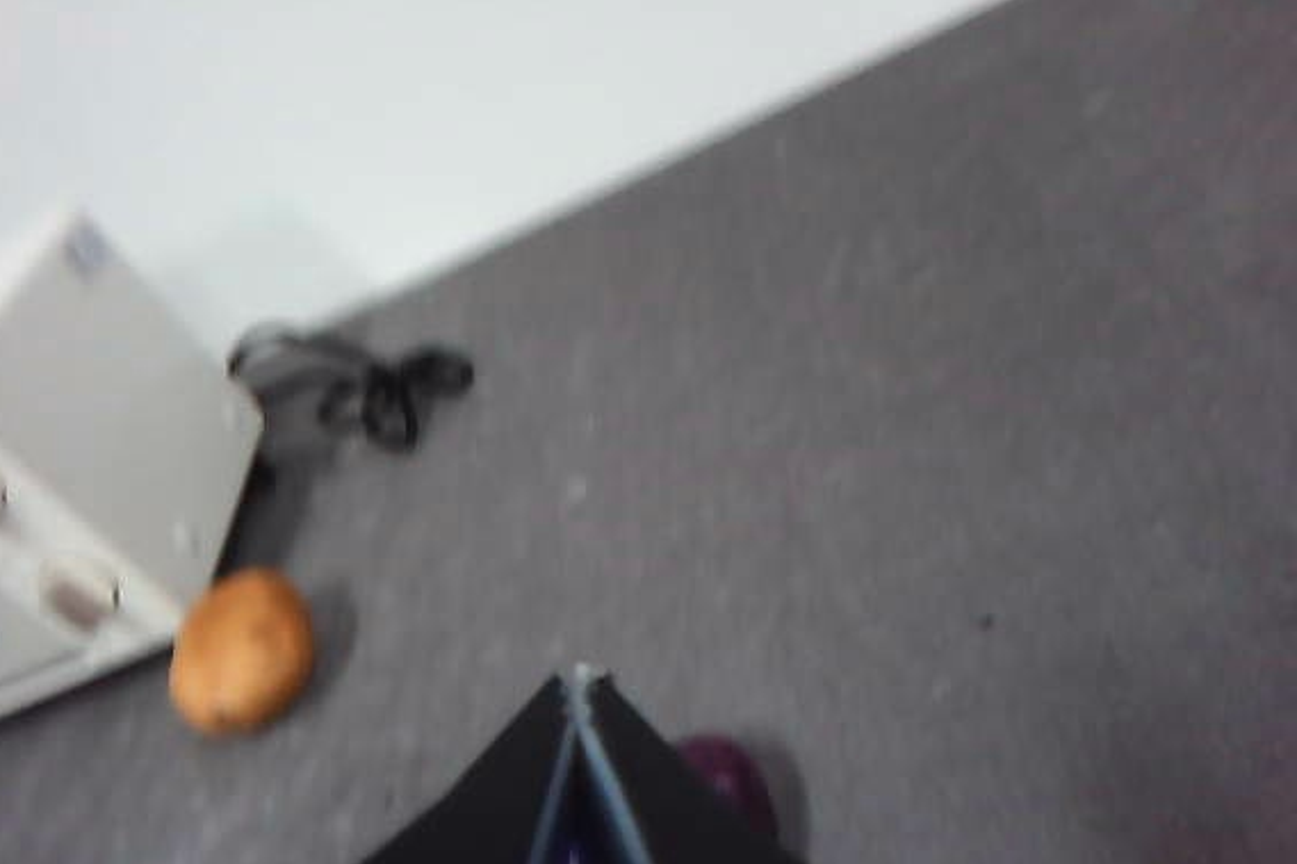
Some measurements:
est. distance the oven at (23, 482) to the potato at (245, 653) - 130 mm
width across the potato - 63 mm
